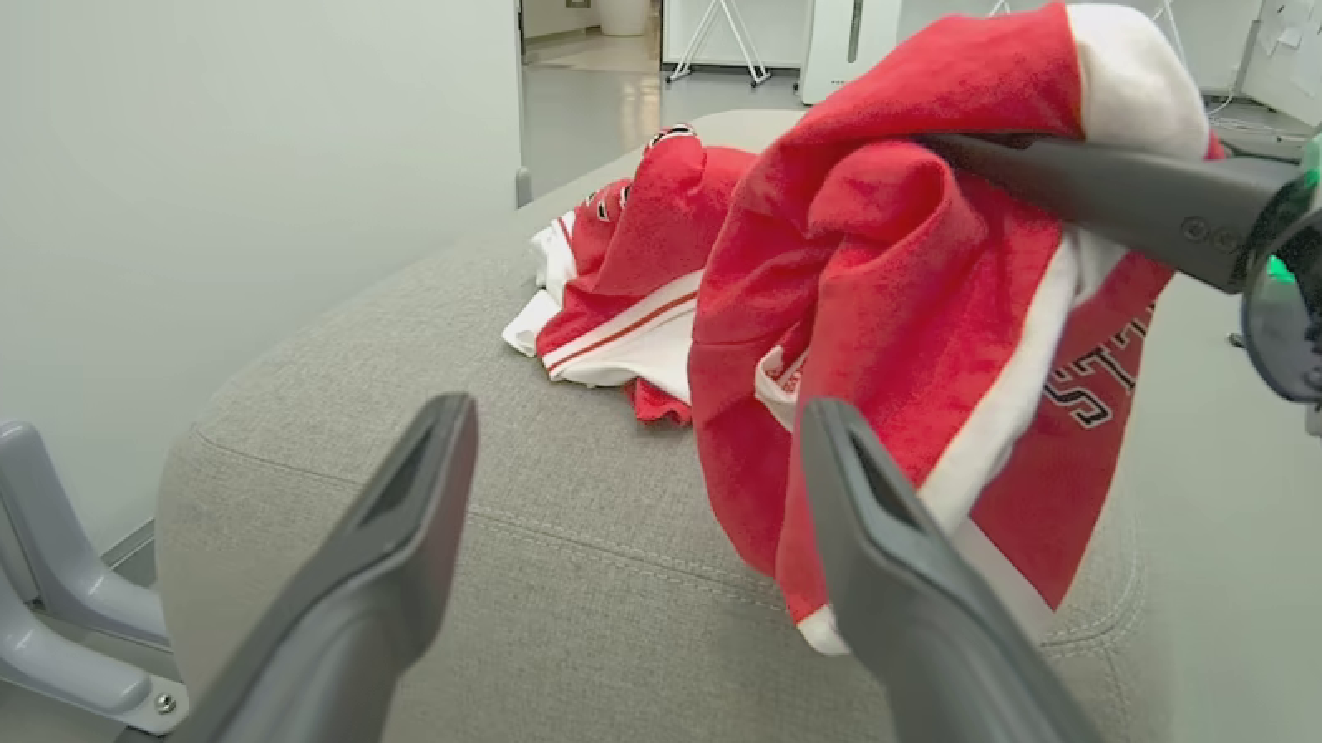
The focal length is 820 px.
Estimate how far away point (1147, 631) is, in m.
0.323
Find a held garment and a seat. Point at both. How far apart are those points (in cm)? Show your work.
Held garment: at (914, 305), depth ~ 17.3 cm
Seat: at (548, 606), depth ~ 35.4 cm
Gap in the image plane ~ 14.6 cm
Depth gap = 35.4 - 17.3 = 18.1 cm
Straight-line distance = sqrt(gap in the image plane**2 + depth gap**2) = sqrt(14.6**2 + 18.1**2) = 23.3 cm
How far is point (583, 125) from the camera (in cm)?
294.7
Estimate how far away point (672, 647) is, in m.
0.336
